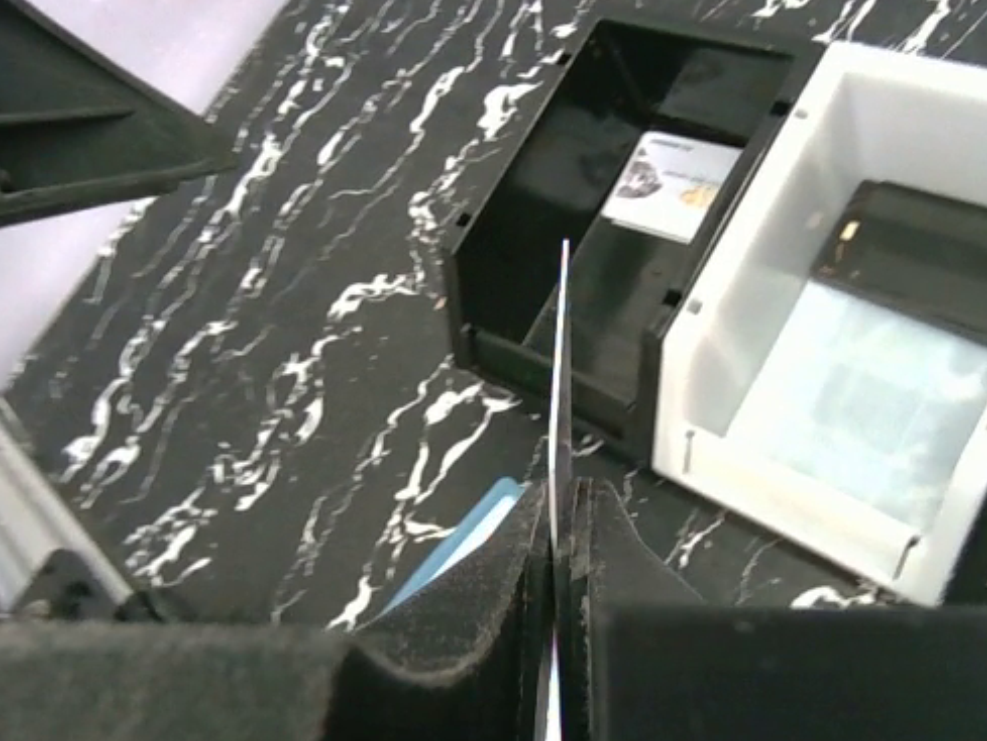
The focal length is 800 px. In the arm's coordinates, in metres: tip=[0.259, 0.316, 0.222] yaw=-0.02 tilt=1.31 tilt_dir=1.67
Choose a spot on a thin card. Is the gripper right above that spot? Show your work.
Thin card: pixel (671, 182)
Spot straight below the gripper: (779, 626)
Offset right in the picture: about -0.032 m
Offset up in the picture: about 0.222 m
Picture right, in the arm's axes = (cos(yaw), sin(yaw)) = (cos(-0.02), sin(-0.02)) = (1.000, -0.020)
Picture up, in the arm's axes = (-sin(yaw), cos(yaw)) = (0.020, 1.000)
Move = offset right * picture right + offset up * picture up = -0.032 * (1.000, -0.020) + 0.222 * (0.020, 1.000) = (-0.028, 0.223) m
Target = tip + move = (0.259, 0.316) + (-0.028, 0.223) = (0.231, 0.539) m
Distance to move = sqrt((-0.028)^2 + 0.223^2) = 0.225 m
Lined up (within 0.02 m)? 0.225 >= 0.02, so no
